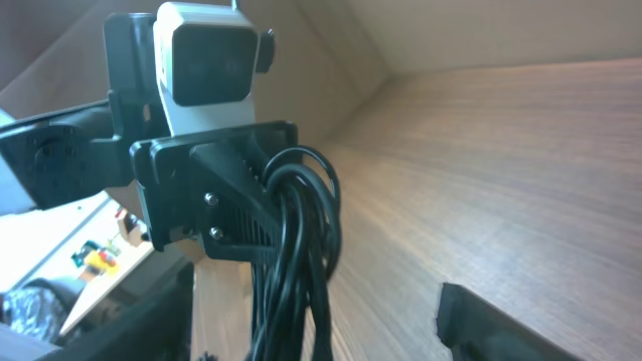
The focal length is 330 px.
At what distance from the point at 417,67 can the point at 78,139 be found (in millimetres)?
772

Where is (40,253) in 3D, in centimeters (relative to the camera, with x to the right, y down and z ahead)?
(-176.6, 46.3, 202.3)

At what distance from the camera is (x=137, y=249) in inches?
73.92

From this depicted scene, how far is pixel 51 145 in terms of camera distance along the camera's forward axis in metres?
0.214

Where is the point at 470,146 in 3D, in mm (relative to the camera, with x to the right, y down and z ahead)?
(231, -53, 505)

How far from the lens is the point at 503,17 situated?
1.759ft

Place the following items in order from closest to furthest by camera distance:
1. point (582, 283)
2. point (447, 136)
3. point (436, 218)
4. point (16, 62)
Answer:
1. point (582, 283)
2. point (436, 218)
3. point (447, 136)
4. point (16, 62)

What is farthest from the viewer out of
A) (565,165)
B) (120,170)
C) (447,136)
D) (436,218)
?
(447,136)

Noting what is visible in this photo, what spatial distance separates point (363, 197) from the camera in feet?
1.958

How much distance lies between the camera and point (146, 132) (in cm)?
23.1

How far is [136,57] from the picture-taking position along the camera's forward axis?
0.220 metres

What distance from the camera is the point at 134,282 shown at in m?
1.983

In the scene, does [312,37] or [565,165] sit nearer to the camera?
[565,165]

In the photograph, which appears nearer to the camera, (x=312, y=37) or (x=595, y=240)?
(x=595, y=240)

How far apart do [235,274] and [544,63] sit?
70.1cm

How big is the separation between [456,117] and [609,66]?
0.211 metres

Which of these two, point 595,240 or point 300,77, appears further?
point 300,77

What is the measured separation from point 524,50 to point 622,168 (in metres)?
0.307

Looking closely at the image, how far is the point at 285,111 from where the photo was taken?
87.9 centimetres

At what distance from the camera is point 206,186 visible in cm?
16.2

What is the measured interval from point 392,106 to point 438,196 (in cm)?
37.5

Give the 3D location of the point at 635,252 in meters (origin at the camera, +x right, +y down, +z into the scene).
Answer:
(0.264, 0.061, 0.275)

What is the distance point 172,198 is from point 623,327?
1.091ft
